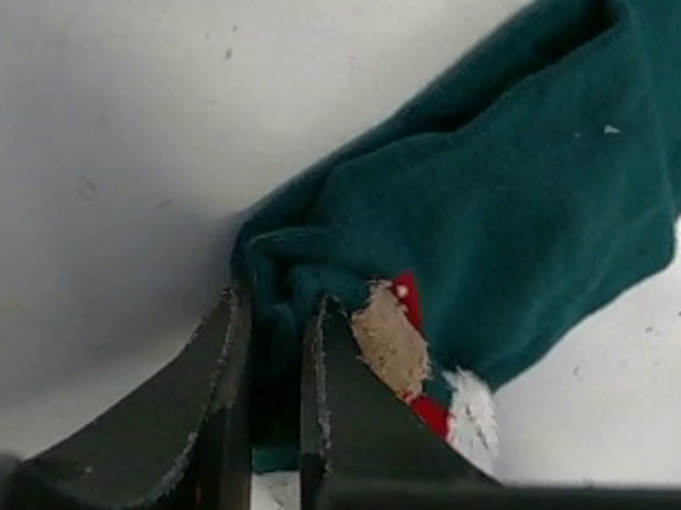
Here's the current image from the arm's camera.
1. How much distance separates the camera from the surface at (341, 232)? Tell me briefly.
The range from the camera to the surface at (341, 232) is 0.158 meters.
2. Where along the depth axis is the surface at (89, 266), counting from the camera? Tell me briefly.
The camera sees the surface at (89, 266) at a depth of 0.146 meters.
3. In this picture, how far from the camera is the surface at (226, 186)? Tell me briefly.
The surface at (226, 186) sits 0.153 meters from the camera.
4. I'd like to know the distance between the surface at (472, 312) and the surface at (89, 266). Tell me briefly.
The Euclidean distance from the surface at (472, 312) to the surface at (89, 266) measures 0.082 meters.
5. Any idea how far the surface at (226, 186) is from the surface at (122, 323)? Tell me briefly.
Between the surface at (226, 186) and the surface at (122, 323), the distance is 0.031 meters.
